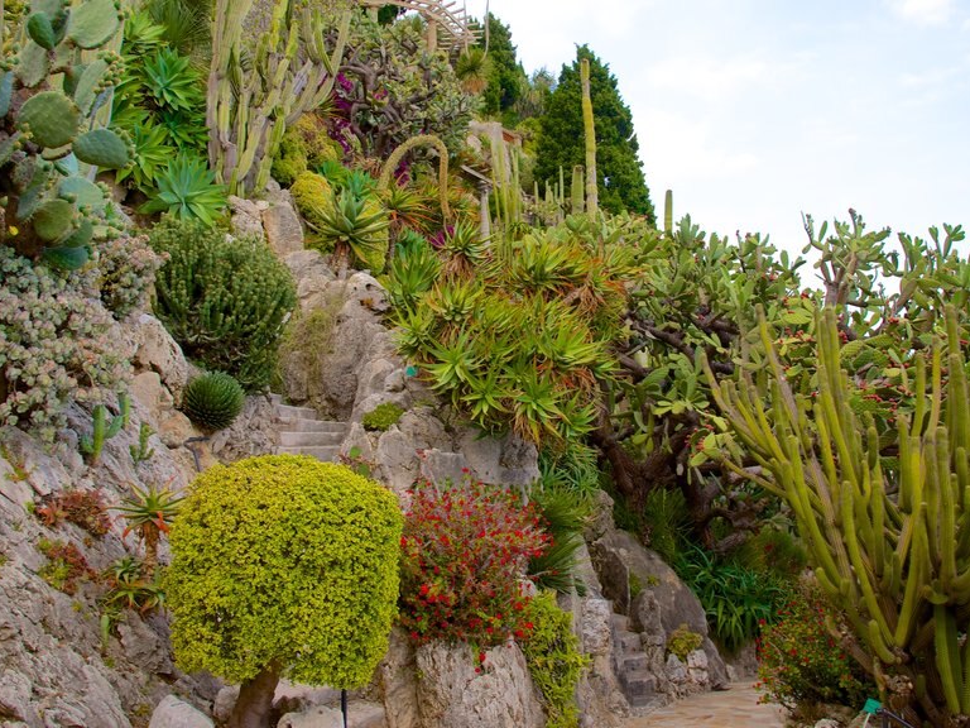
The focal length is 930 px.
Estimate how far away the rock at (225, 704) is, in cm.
640.2
